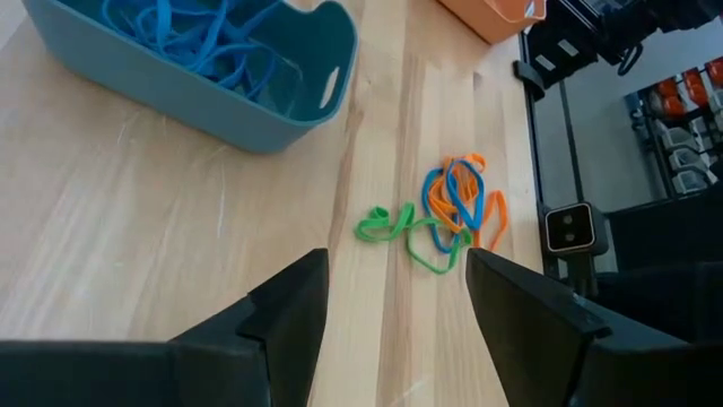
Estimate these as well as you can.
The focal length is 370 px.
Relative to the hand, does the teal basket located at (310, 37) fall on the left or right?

left

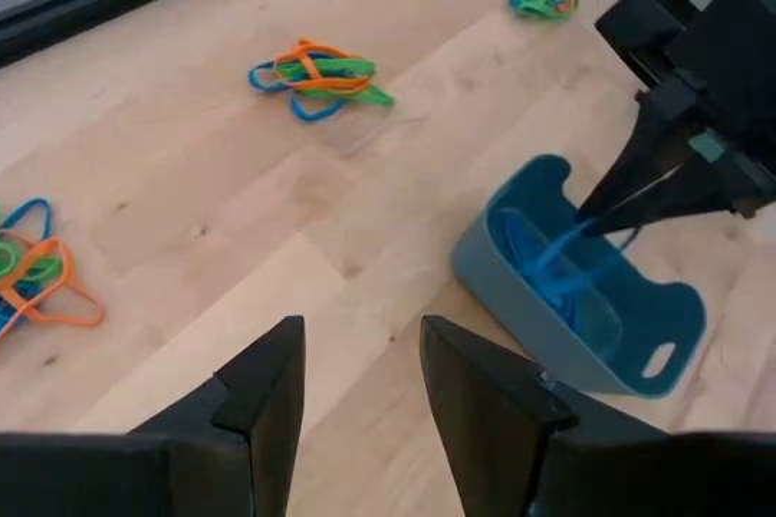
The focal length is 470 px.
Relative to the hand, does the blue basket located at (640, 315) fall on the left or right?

right

